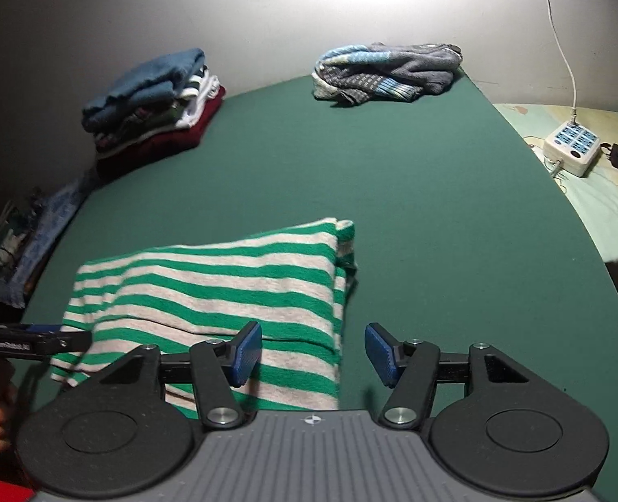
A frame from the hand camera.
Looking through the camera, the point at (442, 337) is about 18.3 centimeters away.
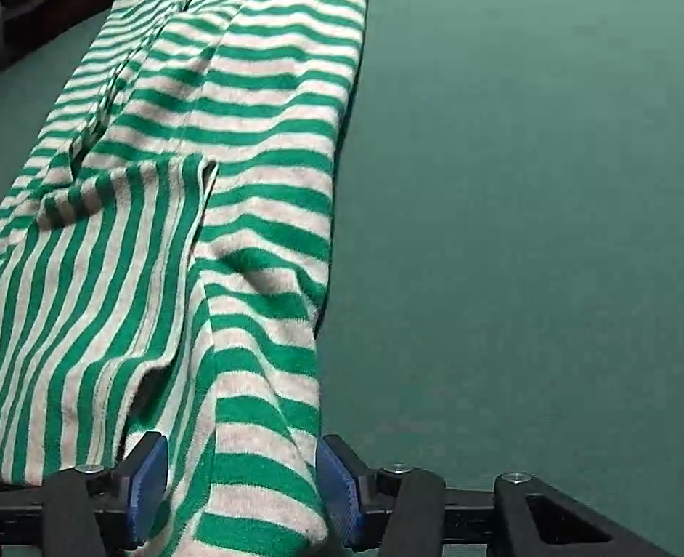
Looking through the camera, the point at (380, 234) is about 21.8 centimeters away.
